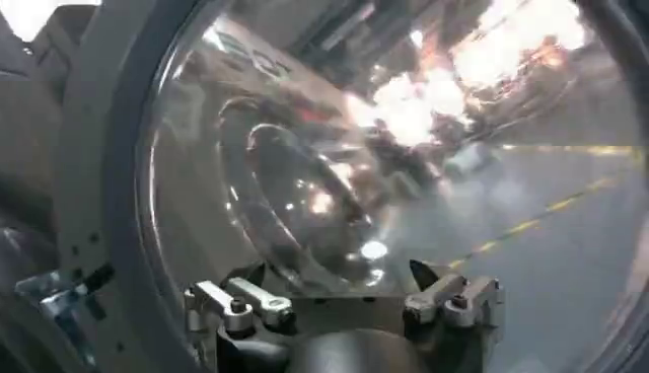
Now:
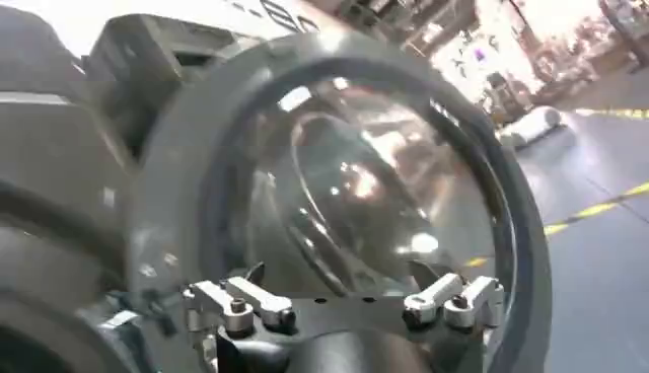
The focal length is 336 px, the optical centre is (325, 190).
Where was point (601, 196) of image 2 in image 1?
[527, 215]
